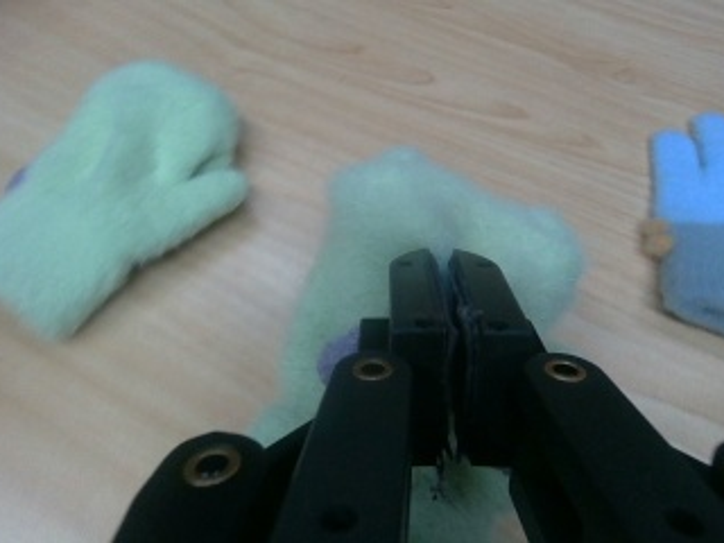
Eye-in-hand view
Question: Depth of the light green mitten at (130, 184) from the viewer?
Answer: Roughly 18.1cm.

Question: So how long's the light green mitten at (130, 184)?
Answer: Roughly 10.8cm.

